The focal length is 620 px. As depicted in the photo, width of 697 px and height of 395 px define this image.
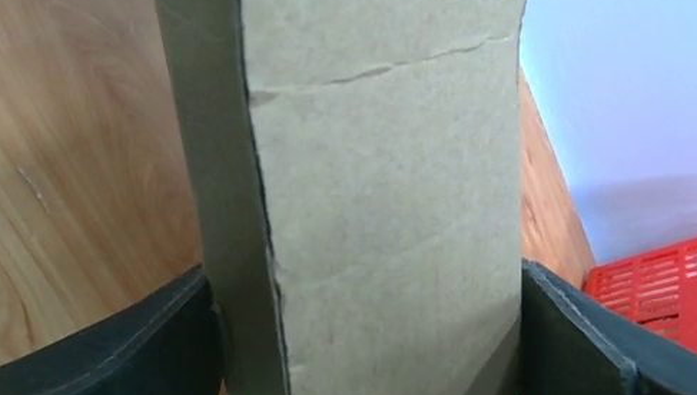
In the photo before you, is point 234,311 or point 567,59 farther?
point 567,59

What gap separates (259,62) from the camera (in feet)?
0.273

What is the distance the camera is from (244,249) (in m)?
0.101

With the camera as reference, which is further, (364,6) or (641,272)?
(641,272)

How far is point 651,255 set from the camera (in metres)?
0.679

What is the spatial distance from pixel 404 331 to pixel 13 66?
0.192 m

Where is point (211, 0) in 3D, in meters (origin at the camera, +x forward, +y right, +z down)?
(0.088, -0.019, -0.028)

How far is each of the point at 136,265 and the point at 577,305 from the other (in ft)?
0.618

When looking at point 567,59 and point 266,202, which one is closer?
point 266,202

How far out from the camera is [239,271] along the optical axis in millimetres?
105

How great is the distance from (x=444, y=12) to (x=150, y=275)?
0.193m

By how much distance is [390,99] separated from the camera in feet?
0.315

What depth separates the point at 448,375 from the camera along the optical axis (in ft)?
0.378

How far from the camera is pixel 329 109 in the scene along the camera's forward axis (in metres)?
0.091

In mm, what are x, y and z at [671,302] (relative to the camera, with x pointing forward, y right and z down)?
(600, 324, 105)

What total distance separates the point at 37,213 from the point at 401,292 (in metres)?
0.167

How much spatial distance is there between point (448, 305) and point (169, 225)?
18.2 centimetres

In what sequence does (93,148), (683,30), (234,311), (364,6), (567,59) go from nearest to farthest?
(364,6) < (234,311) < (93,148) < (683,30) < (567,59)

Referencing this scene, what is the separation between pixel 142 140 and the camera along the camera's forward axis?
26.5 centimetres

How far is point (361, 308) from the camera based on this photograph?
0.102 meters

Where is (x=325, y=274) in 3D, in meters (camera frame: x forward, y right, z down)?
(0.097, -0.003, 0.012)

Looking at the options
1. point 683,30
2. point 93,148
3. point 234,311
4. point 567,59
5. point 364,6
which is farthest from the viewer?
point 567,59

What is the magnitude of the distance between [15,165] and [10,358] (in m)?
0.066
